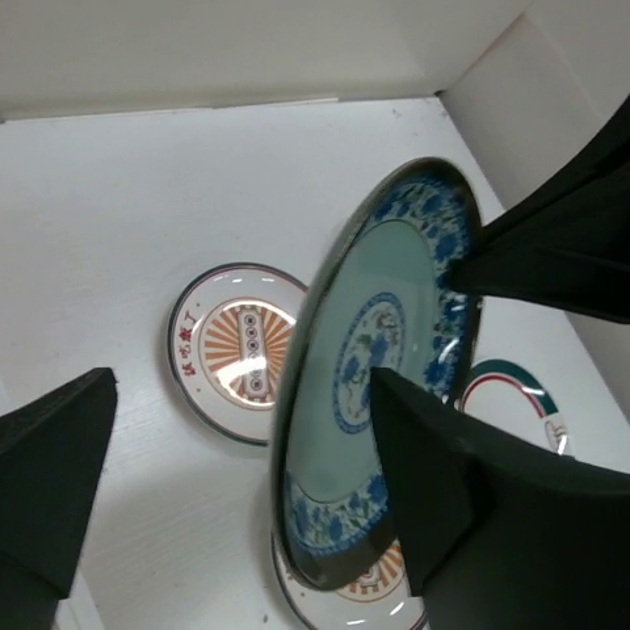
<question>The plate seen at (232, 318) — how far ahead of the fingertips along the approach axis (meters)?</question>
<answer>Still 0.231 m.</answer>
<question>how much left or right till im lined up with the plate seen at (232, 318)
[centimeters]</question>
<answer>For the plate seen at (232, 318): 1.8 cm left.</answer>
